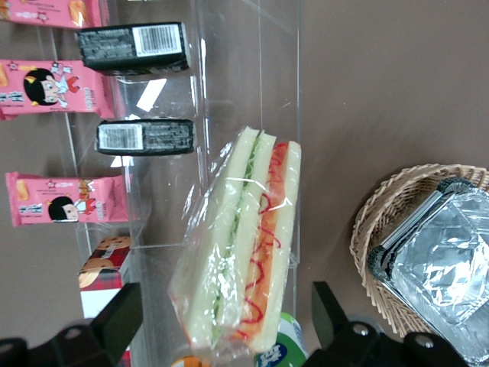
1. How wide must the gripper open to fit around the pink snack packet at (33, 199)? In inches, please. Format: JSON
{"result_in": 1.8}
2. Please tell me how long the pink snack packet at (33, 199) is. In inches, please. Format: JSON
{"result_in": 4.6}
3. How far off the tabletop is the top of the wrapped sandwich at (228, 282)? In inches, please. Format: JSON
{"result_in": 10.1}
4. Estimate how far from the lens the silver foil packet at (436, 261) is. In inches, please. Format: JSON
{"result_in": 15.6}
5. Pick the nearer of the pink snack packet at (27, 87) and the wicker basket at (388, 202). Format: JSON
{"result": "pink snack packet"}
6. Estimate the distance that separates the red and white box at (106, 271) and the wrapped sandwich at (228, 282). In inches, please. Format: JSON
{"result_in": 7.2}
